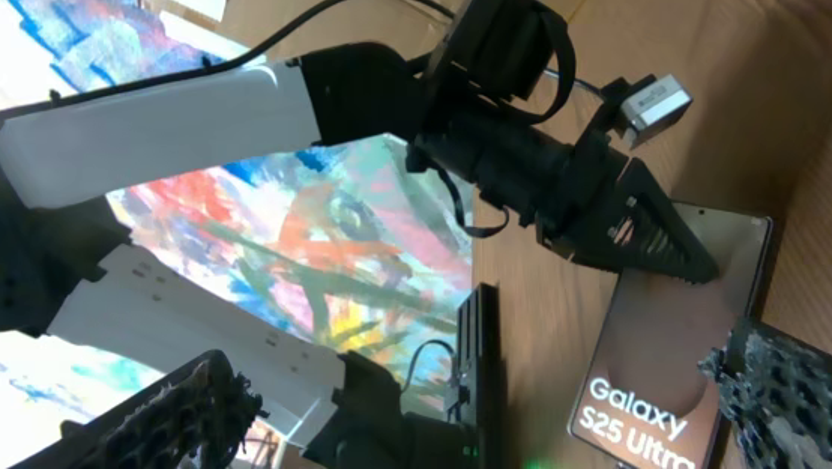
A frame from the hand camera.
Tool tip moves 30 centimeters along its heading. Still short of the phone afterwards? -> Nope
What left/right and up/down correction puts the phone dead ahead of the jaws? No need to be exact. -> The move is 11 centimeters to the right and 17 centimeters down.
